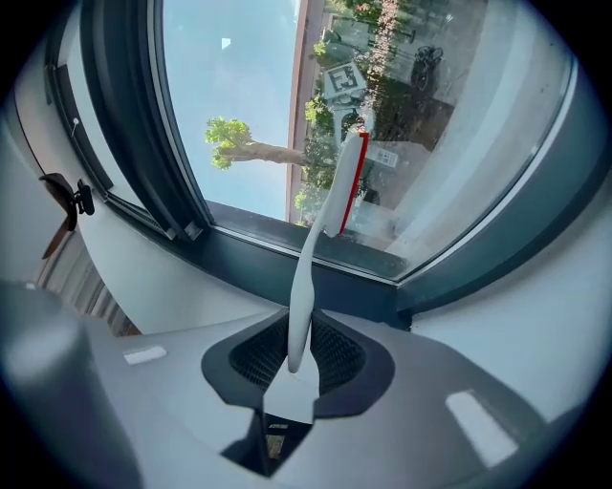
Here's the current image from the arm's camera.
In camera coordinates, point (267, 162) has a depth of 0.230 m.
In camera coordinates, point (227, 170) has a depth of 0.262 m.
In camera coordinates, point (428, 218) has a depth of 0.209 m.
